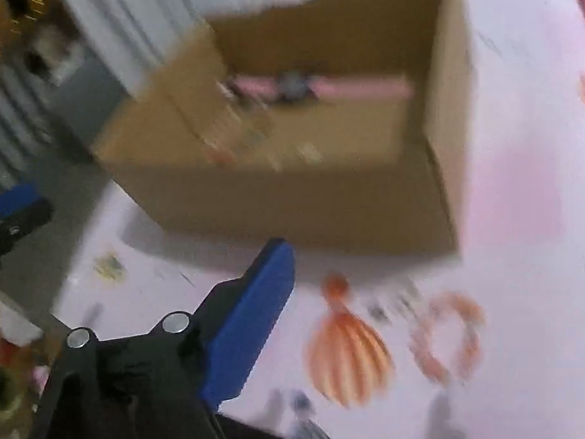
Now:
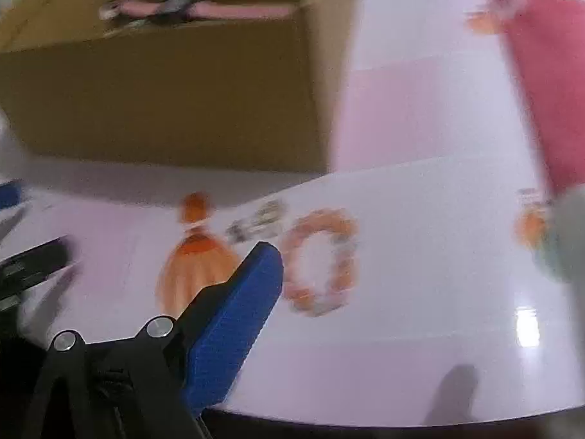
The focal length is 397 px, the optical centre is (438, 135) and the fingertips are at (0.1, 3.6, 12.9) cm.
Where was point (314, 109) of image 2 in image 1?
[446, 211]
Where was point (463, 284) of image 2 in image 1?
[572, 358]
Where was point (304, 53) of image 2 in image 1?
[433, 178]
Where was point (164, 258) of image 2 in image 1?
[310, 335]
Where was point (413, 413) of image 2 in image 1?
out of view
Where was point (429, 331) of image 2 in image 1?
[544, 400]
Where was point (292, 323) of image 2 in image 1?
[427, 391]
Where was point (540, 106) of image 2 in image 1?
out of view
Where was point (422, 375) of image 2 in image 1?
[535, 435]
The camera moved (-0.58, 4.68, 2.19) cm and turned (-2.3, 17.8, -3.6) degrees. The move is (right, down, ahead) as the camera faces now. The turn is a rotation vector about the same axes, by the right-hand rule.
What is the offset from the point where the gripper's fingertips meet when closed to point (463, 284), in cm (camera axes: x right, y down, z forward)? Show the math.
In image 1: (572, 358)
Lens distortion: too large to triangulate
Estimated depth: about 17.9 cm
Right of the camera: about 1.2 cm
Down from the camera: about 7.1 cm
Offset = (right, down, depth) - fingertips = (1.2, 7.1, 17.9) - (0.1, 3.6, 12.9) = (1.1, 3.5, 5.0) cm
Between the fingers? no
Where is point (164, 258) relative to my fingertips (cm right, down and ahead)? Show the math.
In image 1: (310, 335)
Lens distortion: large, but it mostly cancels out here
Without the rotation = (310, 335) rotated by (2.3, -17.8, 3.6) degrees = (143, 334)
Shift in y = 334 - 258 = 76 px
Pixels from centre = 334 - 135 = 199 px
Depth = (focal length * move down - pixels from centre * move ahead) / shift = (397 * 4.68 - 199 * 2.19) / 76 = (1857.96 - 435.81) / 76 = 1422.15 / 76 = 18.7 cm
Right of the camera: about -16.3 cm
Down from the camera: about 7.4 cm
Offset = (right, down, depth) - fingertips = (-16.3, 7.4, 18.7) - (0.1, 3.6, 12.9) = (-16.4, 3.8, 5.8) cm
Between the fingers? no
